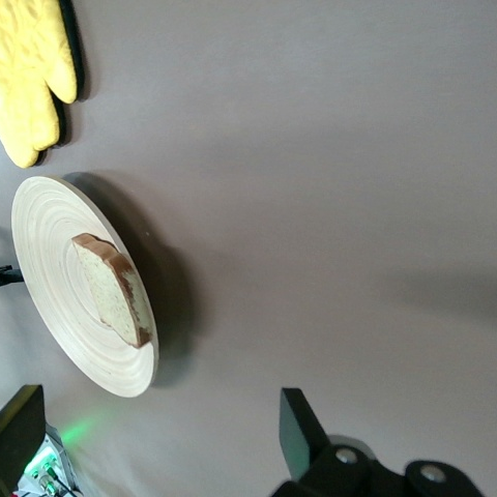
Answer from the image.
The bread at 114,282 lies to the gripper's left.
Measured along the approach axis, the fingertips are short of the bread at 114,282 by 21.1 cm.
